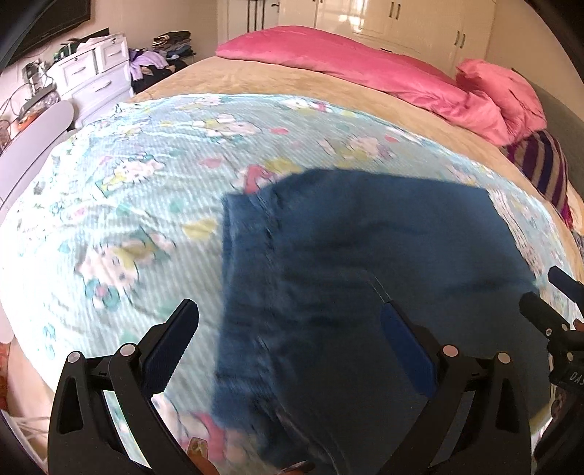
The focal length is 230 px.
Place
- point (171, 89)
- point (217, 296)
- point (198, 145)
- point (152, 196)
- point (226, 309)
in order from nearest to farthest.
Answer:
point (226, 309)
point (217, 296)
point (152, 196)
point (198, 145)
point (171, 89)

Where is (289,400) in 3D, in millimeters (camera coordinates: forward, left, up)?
(116, 0, -101)

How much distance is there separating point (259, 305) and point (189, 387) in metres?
0.087

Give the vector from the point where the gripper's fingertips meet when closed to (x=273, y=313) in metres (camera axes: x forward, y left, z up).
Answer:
(0.025, 0.011, -0.018)

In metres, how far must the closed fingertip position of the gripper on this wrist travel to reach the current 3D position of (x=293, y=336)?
0.036

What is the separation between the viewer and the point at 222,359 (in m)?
0.131

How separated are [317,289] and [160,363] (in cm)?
13.0

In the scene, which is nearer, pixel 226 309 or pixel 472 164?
pixel 226 309

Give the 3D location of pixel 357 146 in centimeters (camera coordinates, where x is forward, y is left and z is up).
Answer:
(34.3, -11.5, 15.8)

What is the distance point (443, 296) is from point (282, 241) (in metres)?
0.170

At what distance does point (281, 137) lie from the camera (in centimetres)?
33.1

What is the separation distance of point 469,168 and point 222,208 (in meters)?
0.512

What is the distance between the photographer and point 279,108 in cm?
40.4

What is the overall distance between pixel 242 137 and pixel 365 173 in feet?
0.648

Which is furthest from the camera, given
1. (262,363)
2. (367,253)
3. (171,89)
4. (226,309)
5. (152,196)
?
(171,89)

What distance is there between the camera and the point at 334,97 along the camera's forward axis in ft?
1.642

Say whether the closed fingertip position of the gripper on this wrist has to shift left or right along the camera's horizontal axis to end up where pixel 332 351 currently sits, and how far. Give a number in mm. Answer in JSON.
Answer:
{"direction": "right", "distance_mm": 31}

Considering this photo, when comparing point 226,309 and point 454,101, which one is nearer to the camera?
point 226,309

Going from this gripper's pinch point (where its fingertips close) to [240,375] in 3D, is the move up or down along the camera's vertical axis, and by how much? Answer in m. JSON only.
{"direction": "down", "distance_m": 0.054}

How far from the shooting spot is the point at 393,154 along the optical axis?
34.0 centimetres

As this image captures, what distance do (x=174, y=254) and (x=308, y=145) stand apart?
0.818ft

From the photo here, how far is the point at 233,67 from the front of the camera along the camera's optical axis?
68.3cm

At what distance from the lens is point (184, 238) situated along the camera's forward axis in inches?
8.24

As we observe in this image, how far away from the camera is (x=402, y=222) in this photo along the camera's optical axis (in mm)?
231

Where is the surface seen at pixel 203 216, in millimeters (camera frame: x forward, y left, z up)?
(228, 92, 26)

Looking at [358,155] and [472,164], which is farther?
[472,164]

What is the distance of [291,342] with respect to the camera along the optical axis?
0.469ft
